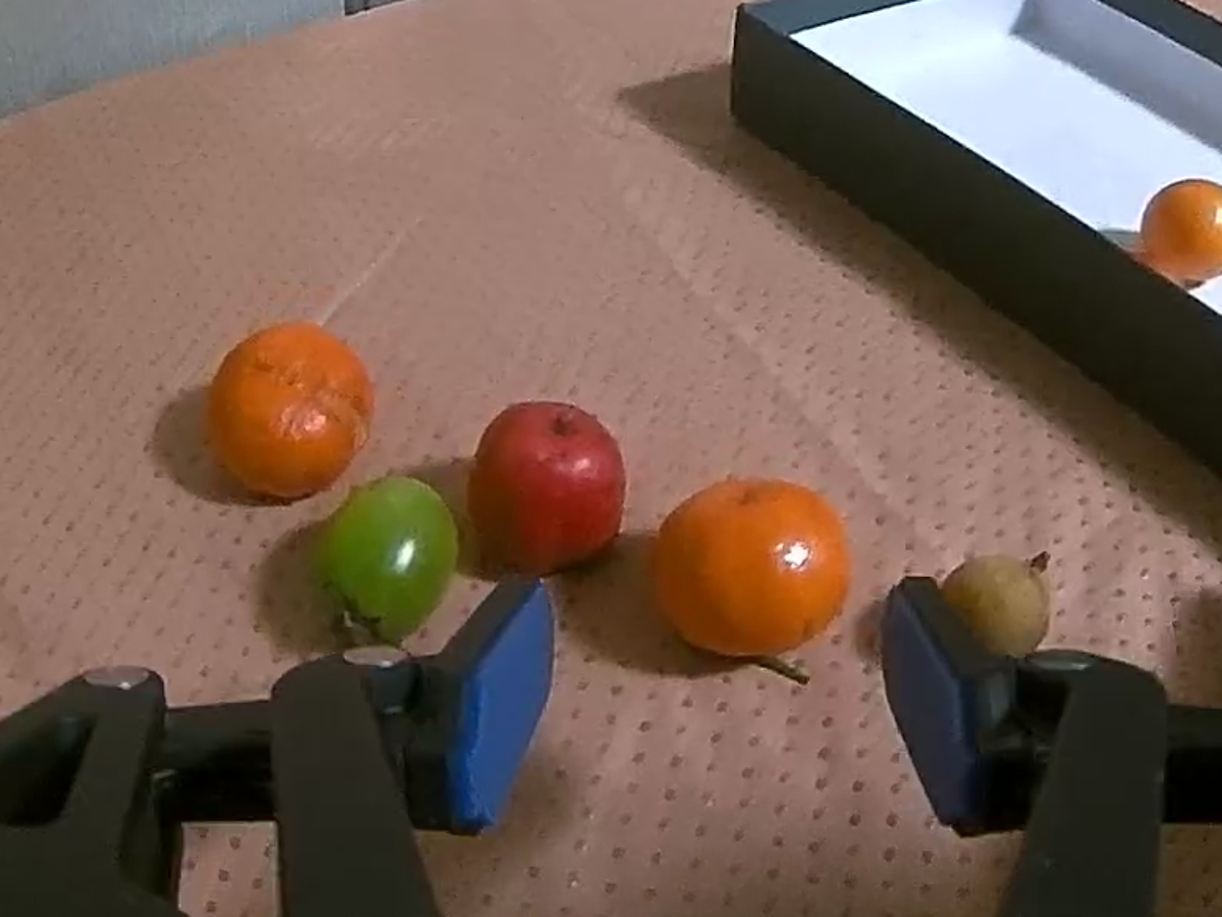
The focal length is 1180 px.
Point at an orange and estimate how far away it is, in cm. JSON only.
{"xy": [290, 404], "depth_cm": 24.4}
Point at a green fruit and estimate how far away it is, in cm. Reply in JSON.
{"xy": [386, 561], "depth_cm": 21.8}
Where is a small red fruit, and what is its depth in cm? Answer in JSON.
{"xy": [544, 475], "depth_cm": 23.4}
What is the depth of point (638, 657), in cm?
23.2
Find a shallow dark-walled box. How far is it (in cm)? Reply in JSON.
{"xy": [999, 106], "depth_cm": 42.7}
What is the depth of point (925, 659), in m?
0.13
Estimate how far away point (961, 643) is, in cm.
12.5
